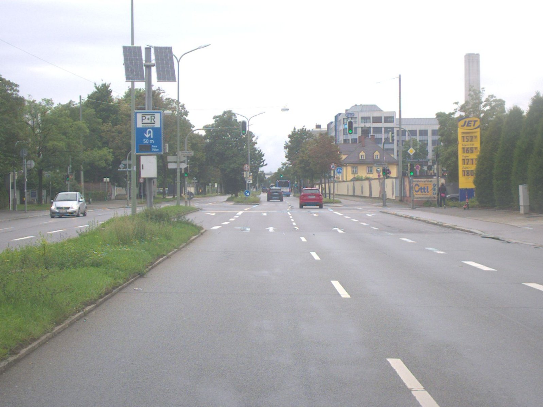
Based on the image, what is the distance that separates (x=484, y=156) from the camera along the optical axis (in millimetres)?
77348

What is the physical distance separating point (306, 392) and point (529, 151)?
5160 cm

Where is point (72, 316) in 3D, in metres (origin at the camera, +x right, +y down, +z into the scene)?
(-2.14, 1.21, 12.49)

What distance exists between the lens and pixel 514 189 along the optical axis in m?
62.8

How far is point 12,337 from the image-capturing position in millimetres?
10047

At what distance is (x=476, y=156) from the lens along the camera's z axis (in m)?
77.4

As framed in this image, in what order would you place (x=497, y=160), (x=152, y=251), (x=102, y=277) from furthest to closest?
(x=497, y=160)
(x=152, y=251)
(x=102, y=277)

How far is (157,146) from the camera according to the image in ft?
131

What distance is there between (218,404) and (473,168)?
70788mm

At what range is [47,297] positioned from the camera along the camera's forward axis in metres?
12.3

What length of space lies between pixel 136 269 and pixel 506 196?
4749 cm

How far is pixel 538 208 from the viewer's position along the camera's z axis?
54672 millimetres

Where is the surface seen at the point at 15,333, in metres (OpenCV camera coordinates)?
(-2.26, 1.14, 10.22)

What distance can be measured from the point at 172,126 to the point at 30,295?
27.8 metres

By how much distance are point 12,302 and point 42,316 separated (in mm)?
555

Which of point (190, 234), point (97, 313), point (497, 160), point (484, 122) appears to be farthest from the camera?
point (484, 122)

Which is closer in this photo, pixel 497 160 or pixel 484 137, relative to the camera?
pixel 497 160

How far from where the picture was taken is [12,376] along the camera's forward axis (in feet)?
30.2

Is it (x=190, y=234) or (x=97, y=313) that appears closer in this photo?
(x=97, y=313)

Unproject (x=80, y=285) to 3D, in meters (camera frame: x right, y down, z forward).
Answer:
(-2.43, 1.04, 14.79)

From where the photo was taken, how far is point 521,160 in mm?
62761

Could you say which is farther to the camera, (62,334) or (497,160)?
(497,160)

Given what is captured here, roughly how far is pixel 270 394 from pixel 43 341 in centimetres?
299
